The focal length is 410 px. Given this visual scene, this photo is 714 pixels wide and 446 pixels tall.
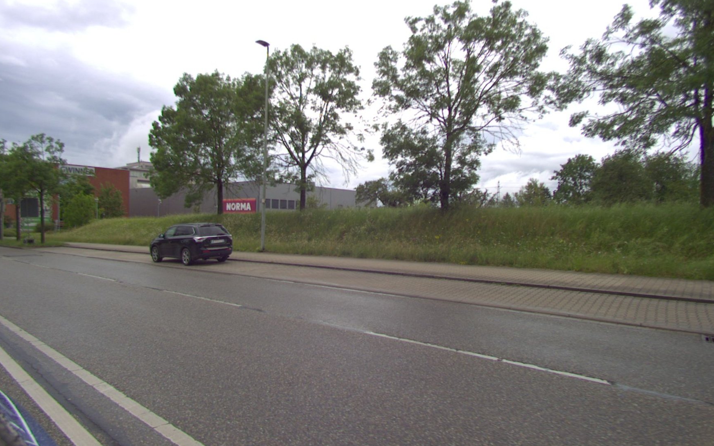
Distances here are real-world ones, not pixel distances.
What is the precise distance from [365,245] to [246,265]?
4.88 m

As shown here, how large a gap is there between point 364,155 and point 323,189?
15.3 ft

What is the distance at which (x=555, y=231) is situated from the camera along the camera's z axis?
1567cm

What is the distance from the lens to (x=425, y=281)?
11193 millimetres

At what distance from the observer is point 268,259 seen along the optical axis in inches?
683

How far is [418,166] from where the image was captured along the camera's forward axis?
19969mm

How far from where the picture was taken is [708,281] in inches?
395

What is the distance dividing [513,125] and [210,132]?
2007 cm

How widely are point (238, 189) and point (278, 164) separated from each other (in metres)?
15.0

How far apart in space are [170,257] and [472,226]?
42.3 feet

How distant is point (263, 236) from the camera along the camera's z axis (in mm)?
25152

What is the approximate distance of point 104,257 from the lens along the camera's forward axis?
71.4ft

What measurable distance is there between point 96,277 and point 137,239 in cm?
2083

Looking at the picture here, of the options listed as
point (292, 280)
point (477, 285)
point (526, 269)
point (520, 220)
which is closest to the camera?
point (477, 285)

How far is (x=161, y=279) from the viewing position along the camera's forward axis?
12069 mm

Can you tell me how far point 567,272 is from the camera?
460 inches

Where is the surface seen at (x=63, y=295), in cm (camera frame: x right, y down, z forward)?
(-644, 154, 878)

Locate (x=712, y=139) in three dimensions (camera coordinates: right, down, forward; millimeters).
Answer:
(12115, -2773, 14281)

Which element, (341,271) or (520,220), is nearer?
(341,271)

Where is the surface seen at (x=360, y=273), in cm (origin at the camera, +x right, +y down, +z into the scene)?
(10, 155, 1302)

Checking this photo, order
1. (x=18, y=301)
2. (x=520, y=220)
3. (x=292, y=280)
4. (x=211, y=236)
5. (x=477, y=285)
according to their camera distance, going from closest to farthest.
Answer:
1. (x=18, y=301)
2. (x=477, y=285)
3. (x=292, y=280)
4. (x=211, y=236)
5. (x=520, y=220)

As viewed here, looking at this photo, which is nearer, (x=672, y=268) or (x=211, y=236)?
(x=672, y=268)

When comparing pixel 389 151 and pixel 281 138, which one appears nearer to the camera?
pixel 389 151
